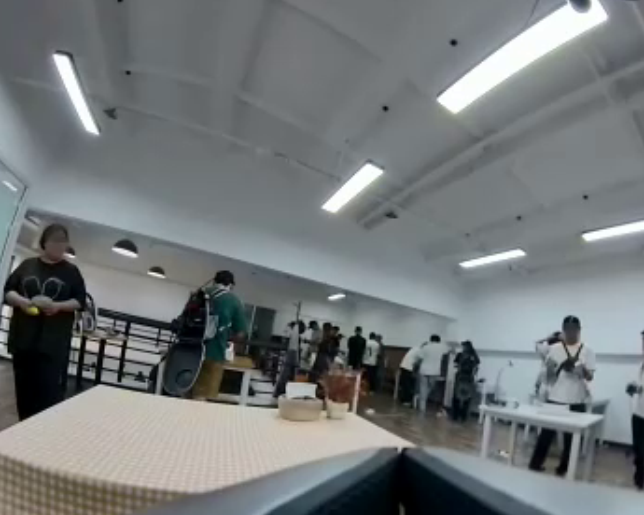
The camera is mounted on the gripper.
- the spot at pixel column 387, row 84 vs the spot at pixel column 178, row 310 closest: the spot at pixel column 387, row 84
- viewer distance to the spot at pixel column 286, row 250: 4.54 metres
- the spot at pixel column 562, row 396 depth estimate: 1.70 metres
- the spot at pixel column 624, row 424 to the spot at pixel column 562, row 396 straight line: 2.37 metres
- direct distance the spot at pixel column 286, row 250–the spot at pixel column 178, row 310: 2.43 metres
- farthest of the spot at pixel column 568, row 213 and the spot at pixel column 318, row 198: the spot at pixel column 318, row 198
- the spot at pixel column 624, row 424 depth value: 2.05 metres
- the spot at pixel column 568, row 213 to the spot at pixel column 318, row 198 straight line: 3.90 metres
